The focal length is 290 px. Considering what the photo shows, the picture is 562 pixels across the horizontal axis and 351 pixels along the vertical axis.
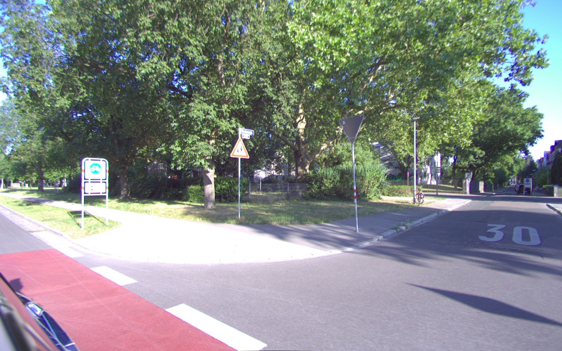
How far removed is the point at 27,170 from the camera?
130 feet

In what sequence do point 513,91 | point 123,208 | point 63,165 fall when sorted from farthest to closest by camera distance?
1. point 63,165
2. point 123,208
3. point 513,91

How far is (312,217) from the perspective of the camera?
11.0m

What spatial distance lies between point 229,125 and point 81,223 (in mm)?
6866

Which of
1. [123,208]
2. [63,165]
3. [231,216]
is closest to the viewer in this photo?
[231,216]

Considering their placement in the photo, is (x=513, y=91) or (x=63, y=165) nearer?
(x=513, y=91)

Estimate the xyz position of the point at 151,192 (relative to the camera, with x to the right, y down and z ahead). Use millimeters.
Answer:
(-8699, 1188, 20234)

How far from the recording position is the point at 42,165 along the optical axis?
128 ft

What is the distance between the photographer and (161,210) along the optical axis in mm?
13423

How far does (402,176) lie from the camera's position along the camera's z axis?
52632mm

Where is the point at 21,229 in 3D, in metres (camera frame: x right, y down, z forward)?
(-8.85, 1.87, 10.14)

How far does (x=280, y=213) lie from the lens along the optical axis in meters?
11.5

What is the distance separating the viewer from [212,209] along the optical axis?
41.8 feet

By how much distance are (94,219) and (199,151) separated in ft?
16.0

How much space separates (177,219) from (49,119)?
825 inches

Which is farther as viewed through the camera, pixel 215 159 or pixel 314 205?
pixel 314 205

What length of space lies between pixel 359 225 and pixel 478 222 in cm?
509

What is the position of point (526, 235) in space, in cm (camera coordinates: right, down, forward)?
(716, 169, 838)

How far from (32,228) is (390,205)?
16.4m

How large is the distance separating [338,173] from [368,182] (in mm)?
1927

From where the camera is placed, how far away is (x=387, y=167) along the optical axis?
18.9 m

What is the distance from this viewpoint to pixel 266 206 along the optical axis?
14.2 meters

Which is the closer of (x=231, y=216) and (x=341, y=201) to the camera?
(x=231, y=216)
